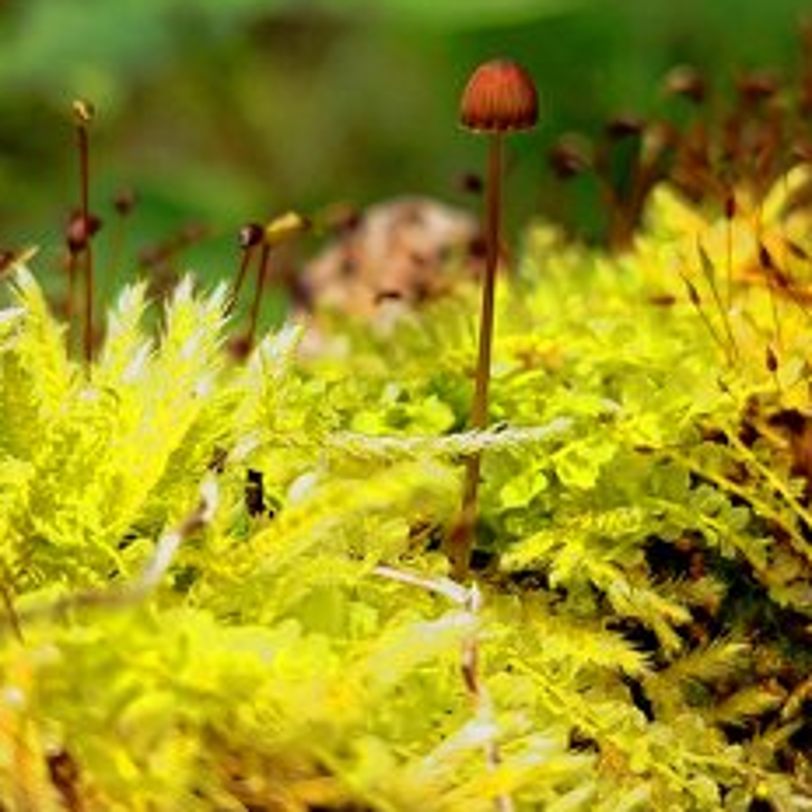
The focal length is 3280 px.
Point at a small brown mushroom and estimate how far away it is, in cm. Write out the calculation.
Location: (491, 113)
Edge pixels: (463, 575), (505, 57)
Size in the image = sqrt((505 - 463)^2 + (575 - 57)^2) = 520 px
Actual size ≈ 3.3 cm
Depth = focal length * actual size / size in the image = 3280 * 3.3 / 520 = 20.8 cm
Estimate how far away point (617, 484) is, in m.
0.226
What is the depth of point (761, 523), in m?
0.228
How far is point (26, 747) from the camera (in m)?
0.188
